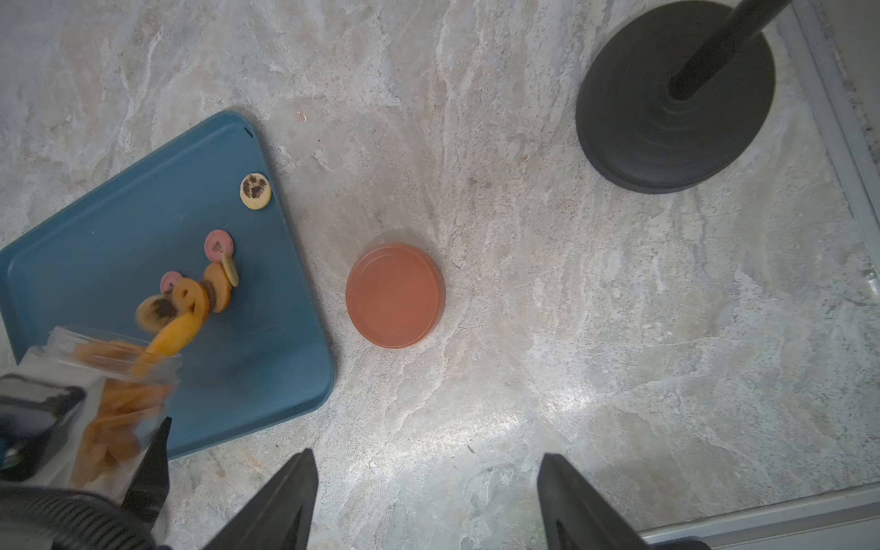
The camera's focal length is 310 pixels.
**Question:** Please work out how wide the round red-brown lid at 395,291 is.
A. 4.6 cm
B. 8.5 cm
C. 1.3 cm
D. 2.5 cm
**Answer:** B. 8.5 cm

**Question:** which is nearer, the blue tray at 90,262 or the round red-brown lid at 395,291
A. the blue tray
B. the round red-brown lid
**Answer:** B. the round red-brown lid

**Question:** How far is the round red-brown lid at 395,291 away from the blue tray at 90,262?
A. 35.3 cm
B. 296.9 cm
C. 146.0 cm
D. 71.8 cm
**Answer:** A. 35.3 cm

